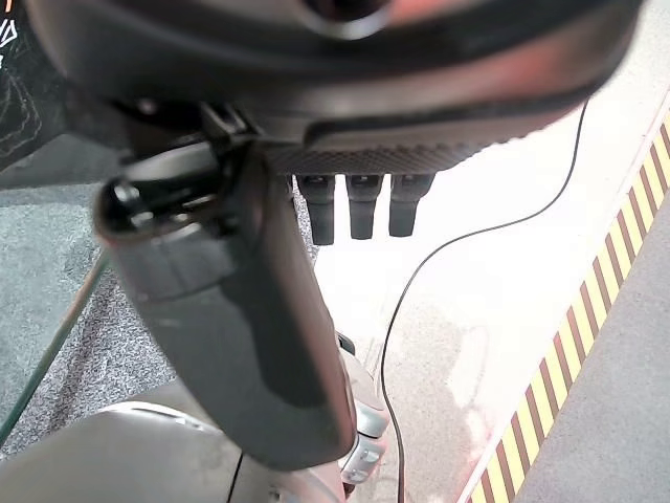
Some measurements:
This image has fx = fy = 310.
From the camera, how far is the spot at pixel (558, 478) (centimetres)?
65.8 centimetres
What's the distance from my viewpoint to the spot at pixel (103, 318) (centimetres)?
60.7 centimetres
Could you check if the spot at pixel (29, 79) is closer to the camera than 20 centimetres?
no
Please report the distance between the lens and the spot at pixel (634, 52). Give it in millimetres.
804 millimetres
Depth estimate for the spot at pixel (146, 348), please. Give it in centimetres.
60.1 centimetres
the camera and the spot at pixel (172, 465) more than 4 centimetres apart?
yes
